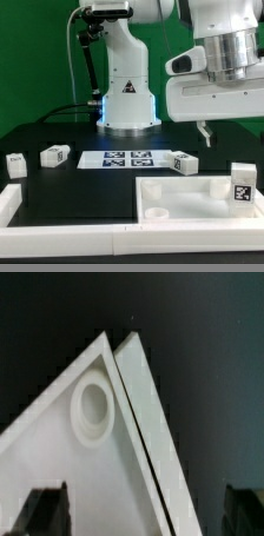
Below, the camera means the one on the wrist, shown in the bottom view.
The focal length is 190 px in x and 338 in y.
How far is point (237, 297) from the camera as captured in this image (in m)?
0.178

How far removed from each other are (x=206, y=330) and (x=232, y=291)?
0.032 meters

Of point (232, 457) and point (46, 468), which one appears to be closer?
point (46, 468)

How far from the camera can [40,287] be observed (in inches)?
6.01

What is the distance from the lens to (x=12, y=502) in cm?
16.7

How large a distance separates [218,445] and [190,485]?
0.124 feet

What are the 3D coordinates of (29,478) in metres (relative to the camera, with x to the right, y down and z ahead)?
(-0.093, 0.039, 0.167)

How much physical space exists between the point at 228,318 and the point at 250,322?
0.025 metres

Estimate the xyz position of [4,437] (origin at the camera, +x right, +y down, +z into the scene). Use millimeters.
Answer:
(-97, 15, 139)

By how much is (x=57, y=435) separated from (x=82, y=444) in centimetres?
2.2

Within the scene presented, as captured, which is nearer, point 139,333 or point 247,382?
point 139,333

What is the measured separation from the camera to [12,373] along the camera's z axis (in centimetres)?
15.7

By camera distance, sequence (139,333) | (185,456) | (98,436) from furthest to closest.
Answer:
(185,456) > (139,333) > (98,436)

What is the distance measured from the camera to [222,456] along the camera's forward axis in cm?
19.8

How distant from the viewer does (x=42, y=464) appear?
16.7 cm

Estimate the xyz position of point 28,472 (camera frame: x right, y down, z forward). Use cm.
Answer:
(-9.3, 3.6, 16.6)

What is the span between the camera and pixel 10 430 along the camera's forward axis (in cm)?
13.8

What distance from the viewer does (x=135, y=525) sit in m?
0.189

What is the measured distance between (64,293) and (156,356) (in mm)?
85

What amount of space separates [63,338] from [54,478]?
7.2cm

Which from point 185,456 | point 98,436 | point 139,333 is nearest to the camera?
point 98,436

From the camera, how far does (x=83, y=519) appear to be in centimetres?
17.9

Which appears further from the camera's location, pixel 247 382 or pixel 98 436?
pixel 247 382
